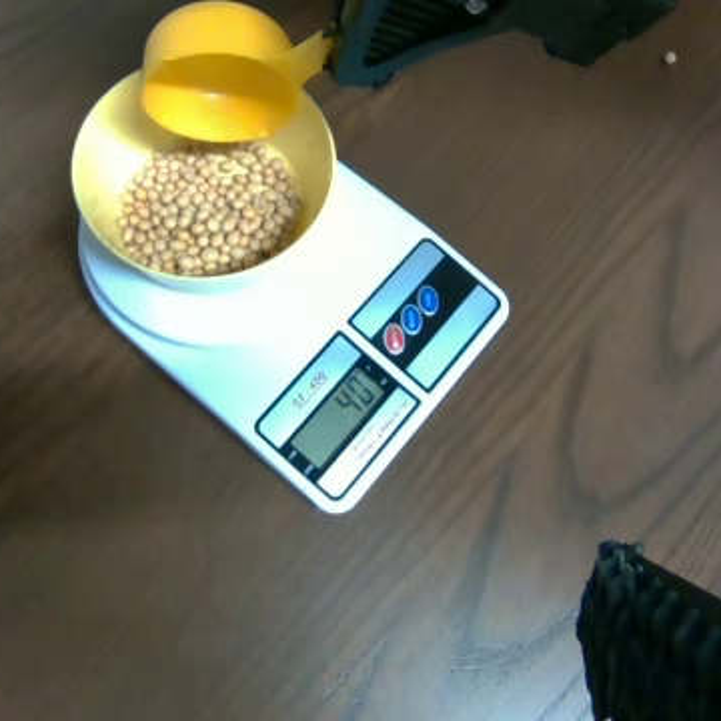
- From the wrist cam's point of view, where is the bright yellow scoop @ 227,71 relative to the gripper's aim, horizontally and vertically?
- Move 2.0 centimeters to the left and 6.3 centimeters up to align with the bright yellow scoop @ 227,71.
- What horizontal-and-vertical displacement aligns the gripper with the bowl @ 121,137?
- 7.7 centimeters to the left and 3.1 centimeters up in the gripper's frame.
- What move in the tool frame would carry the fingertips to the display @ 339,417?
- Using the gripper's own axes, the move from the fingertips to the display @ 339,417 is 3.0 centimeters to the right, 9.5 centimeters down and 20.7 centimeters forward.
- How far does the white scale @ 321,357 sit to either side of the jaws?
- Probably 2.2 centimeters to the right.
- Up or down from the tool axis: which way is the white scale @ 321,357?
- In the end effector's frame, the vertical direction toward the white scale @ 321,357 is down.
